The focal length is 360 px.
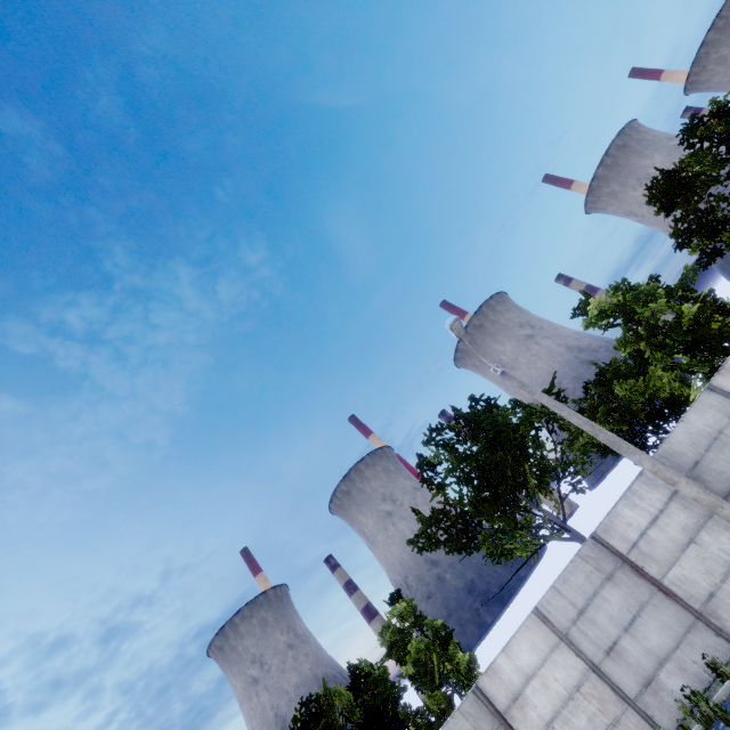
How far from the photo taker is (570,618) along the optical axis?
10.7m

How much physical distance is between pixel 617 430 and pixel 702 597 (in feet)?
25.8

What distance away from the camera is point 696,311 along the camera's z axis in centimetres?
1234

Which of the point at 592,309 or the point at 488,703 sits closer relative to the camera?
the point at 488,703

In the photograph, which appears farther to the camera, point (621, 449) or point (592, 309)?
point (592, 309)

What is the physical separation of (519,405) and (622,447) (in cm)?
526

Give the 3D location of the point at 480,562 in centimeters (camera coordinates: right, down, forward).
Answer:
(2371, 4053, 7475)

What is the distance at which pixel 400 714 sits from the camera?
594 inches

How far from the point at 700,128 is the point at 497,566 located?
77.8 m

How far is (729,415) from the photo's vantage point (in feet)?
35.5

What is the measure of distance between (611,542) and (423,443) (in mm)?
7346

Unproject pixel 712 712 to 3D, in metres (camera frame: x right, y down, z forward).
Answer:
(8.08, 8.08, 8.49)

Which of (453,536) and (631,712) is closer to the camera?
(631,712)

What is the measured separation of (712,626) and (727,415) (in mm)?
5732

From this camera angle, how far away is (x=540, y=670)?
1056cm

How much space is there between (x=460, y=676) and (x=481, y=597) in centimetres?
6554

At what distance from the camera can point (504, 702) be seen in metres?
10.6

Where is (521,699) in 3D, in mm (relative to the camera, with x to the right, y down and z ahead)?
(4512, 9630, 10500)

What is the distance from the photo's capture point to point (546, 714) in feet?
33.4

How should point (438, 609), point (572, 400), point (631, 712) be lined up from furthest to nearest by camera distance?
point (438, 609) → point (572, 400) → point (631, 712)

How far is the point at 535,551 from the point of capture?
15.2 metres

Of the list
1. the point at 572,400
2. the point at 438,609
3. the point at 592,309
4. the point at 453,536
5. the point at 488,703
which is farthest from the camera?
the point at 438,609

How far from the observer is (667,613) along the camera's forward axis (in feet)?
32.6
